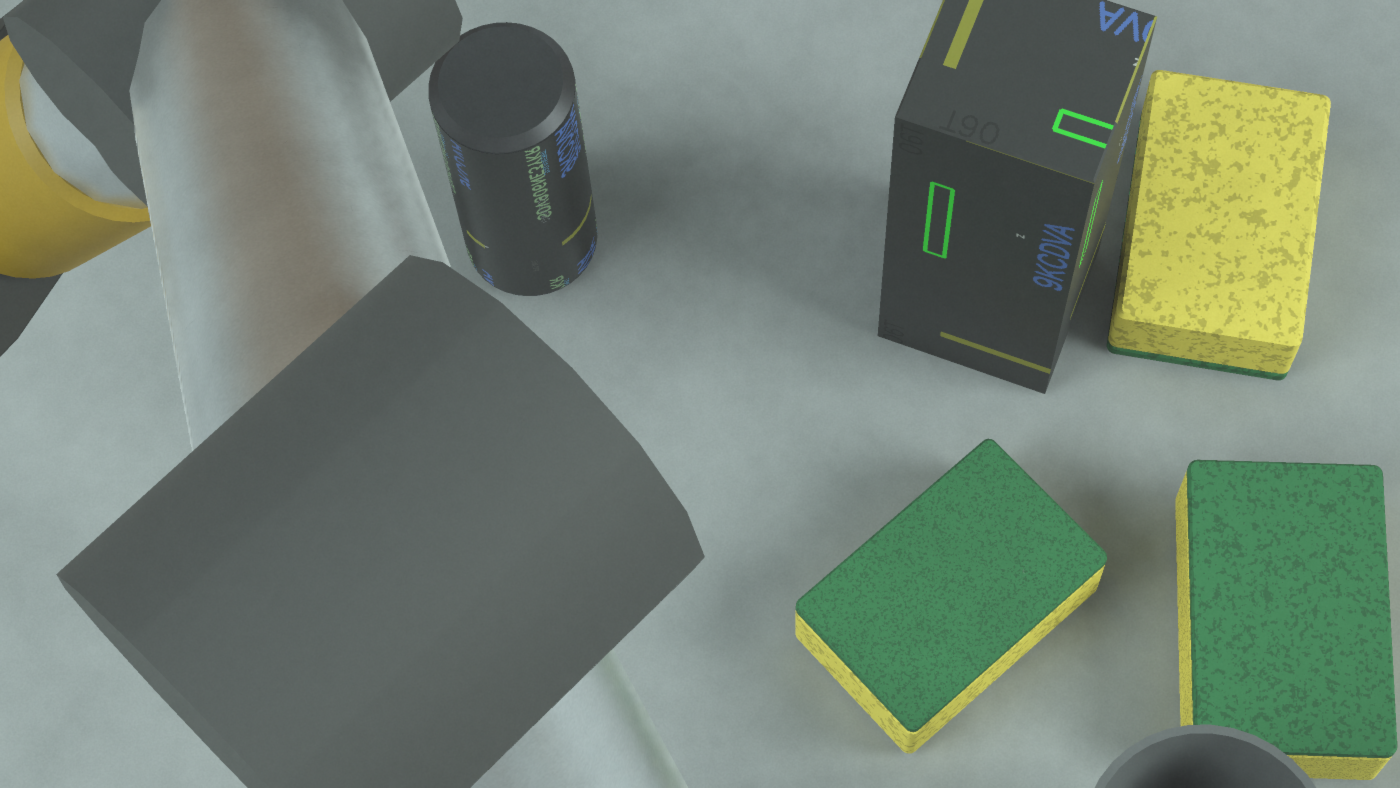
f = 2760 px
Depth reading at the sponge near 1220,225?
106.4 cm
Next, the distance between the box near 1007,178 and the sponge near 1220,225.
16.8 cm
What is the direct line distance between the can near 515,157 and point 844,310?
17.4 cm
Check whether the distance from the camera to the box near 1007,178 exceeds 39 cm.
Yes
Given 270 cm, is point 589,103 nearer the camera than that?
Yes
